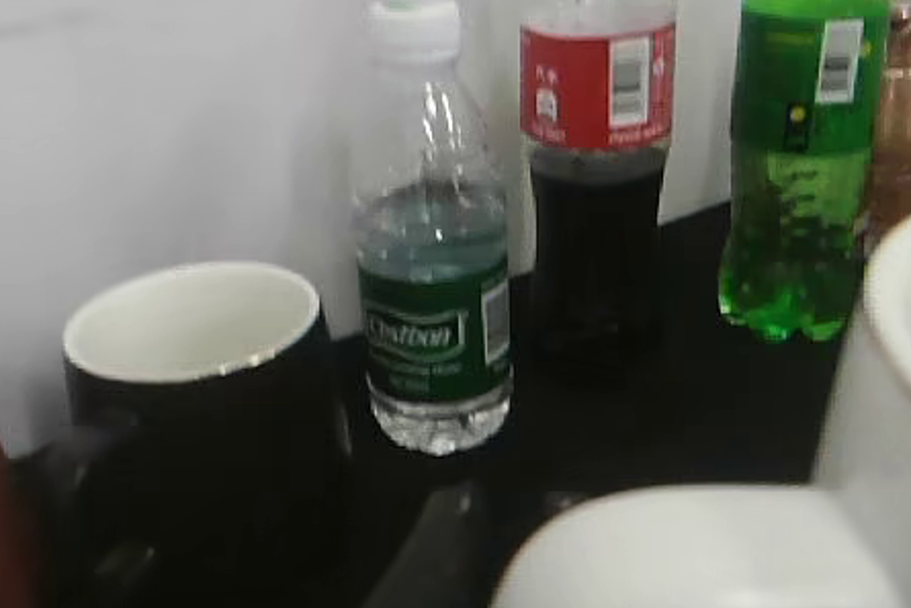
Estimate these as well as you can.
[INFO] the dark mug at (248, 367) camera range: 26.0 cm
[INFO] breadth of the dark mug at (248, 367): 6.7 cm
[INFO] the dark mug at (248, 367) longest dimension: 9.9 cm
